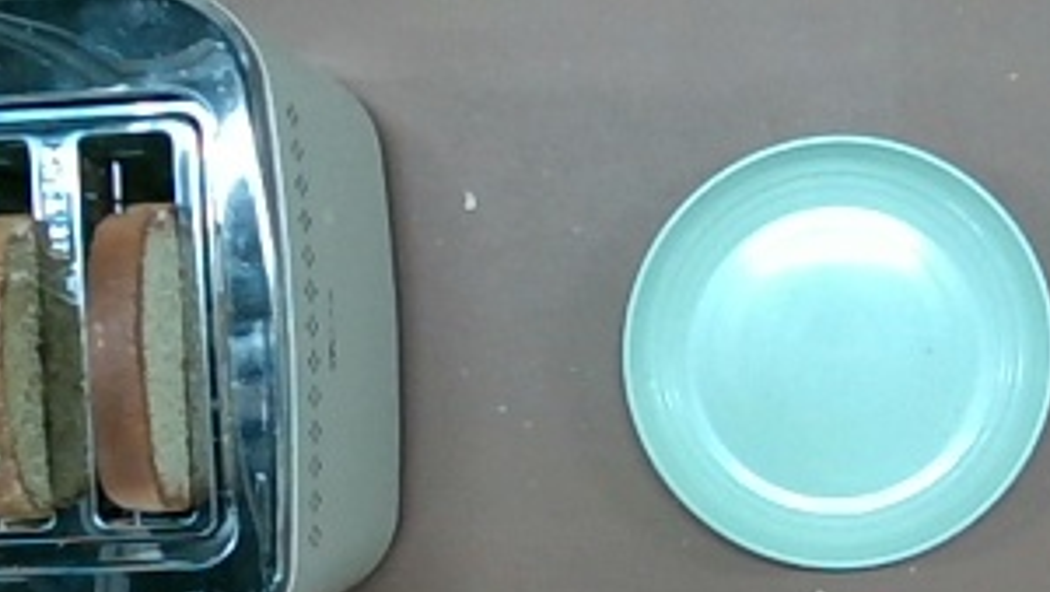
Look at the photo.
Turned upside down by a half turn, would the image show the toaster in its left half? Answer: no
Pushing the toaster from its left side in the image, would it travel toward the middle or the edge of the photo? Answer: the middle
